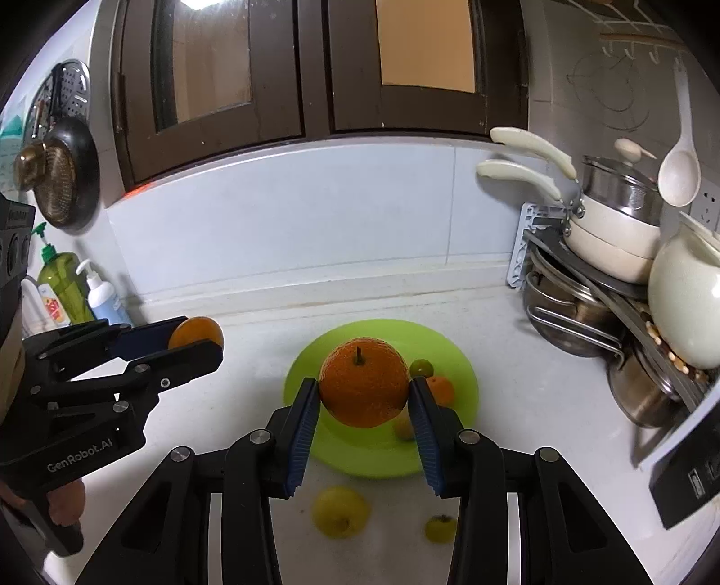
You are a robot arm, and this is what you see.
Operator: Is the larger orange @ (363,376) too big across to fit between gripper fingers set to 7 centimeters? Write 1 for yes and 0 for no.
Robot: 0
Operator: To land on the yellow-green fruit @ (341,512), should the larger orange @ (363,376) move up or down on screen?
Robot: down
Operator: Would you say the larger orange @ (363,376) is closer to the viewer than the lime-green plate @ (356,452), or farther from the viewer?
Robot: closer
